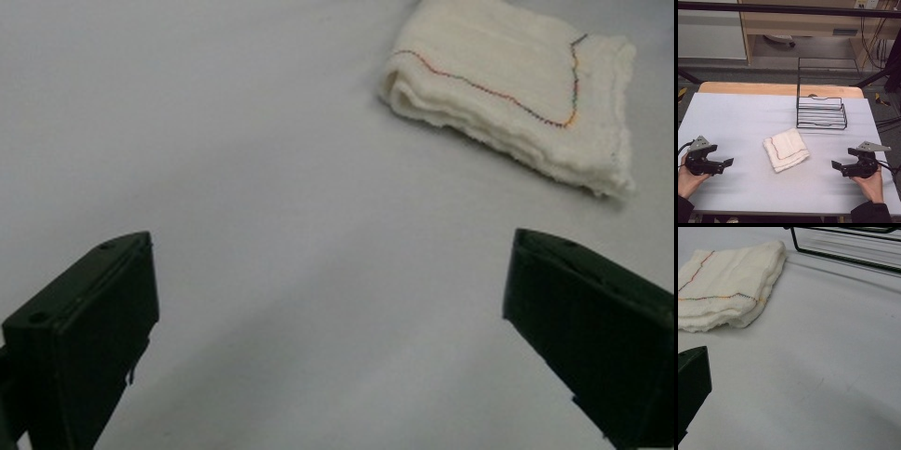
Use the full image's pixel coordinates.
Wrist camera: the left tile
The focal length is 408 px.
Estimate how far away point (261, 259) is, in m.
0.164
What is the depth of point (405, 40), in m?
0.240
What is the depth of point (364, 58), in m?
0.254
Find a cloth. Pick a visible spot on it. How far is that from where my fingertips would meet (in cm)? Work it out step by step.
Where the fingertips would meet: pixel (323, 252), depth: about 11.4 cm
Cloth: pixel (517, 87), depth: about 22.5 cm
Ahead = object depth - fingertip depth = 22.5 - 11.4 = 11.1 cm
Right of the fingertips: about 11.8 cm
Down from the fingertips: about -8.4 cm
Total distance = sqrt(ahead^2 + right^2 + down^2) = sqrt(11.1^2 + 11.8^2 + (-8.4)^2) = 18.2 cm
